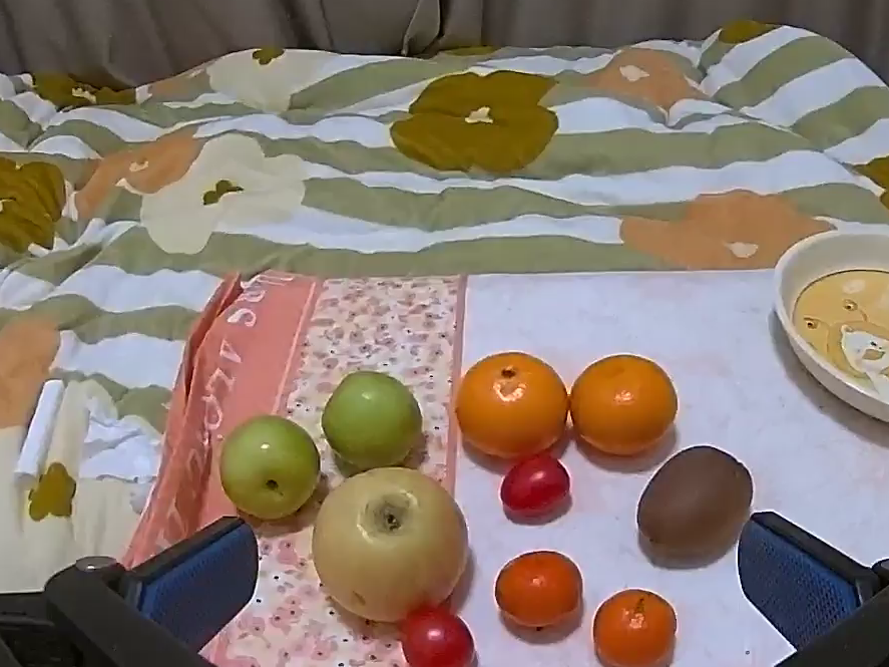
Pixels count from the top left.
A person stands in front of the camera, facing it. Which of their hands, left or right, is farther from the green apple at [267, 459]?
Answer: Left.
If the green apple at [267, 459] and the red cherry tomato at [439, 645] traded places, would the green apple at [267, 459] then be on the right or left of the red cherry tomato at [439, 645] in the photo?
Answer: Right.
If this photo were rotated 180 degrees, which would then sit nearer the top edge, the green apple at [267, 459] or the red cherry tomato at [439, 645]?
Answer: The red cherry tomato.
